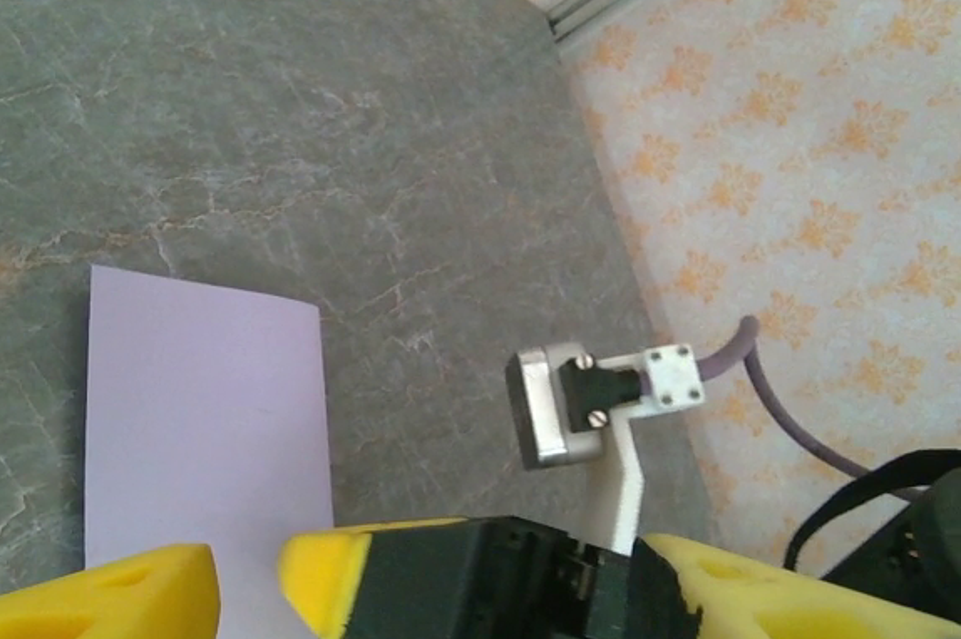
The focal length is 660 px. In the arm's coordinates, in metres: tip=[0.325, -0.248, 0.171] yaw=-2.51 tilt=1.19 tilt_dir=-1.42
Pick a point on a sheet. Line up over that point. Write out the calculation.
Sheet: pixel (200, 410)
Where the gripper would land: (13, 635)
Gap right in the picture ≈ 0.039 m
Gap up in the picture ≈ 0.078 m
Picture right, in the arm's axes = (cos(yaw), sin(yaw)) = (cos(-2.51), sin(-2.51)) = (-0.807, -0.590)
Picture up, in the arm's axes = (-sin(yaw), cos(yaw)) = (0.590, -0.807)
Move = gap right × picture right + gap up × picture up = 0.039 × (-0.807, -0.590) + 0.078 × (0.590, -0.807) = (0.015, -0.086) m
Target = tip + move = (0.325, -0.248) + (0.015, -0.086) = (0.340, -0.334) m
Distance to move = √(0.015² + (-0.086)²) = 0.087 m
Lined up before moving (within 0.02 m)? 0.087 ≥ 0.02, so no
